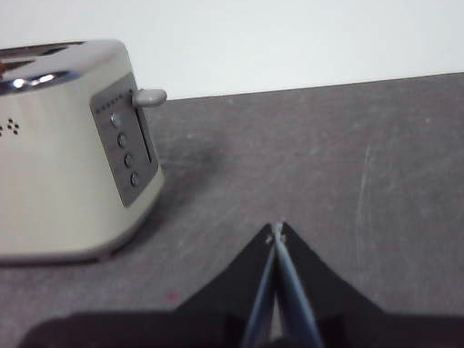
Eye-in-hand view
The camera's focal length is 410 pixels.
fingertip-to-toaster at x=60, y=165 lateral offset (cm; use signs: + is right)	-17.4
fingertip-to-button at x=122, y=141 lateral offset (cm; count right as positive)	-14.1
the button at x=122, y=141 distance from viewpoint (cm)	37.6
